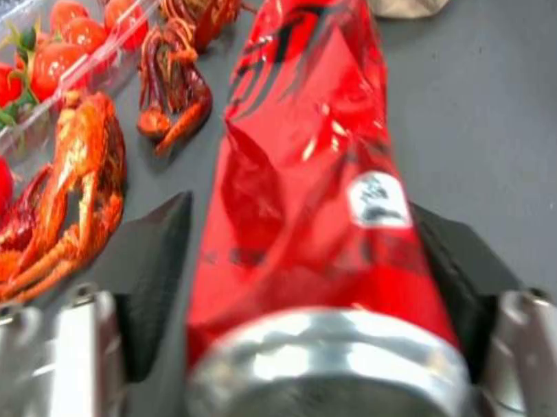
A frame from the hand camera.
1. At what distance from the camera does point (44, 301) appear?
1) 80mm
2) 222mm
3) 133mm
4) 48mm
3
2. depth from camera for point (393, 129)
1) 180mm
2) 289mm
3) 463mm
1
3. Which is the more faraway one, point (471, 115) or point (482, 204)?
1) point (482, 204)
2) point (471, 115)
2
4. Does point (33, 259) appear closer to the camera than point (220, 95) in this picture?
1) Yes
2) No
1
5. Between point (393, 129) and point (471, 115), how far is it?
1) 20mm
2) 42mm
2
